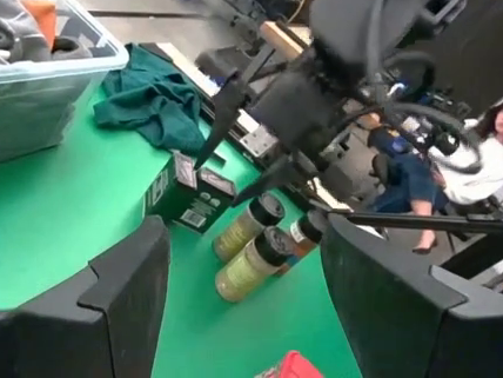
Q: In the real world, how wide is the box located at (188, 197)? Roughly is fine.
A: 101 millimeters
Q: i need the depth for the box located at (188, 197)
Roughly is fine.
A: 474 millimeters
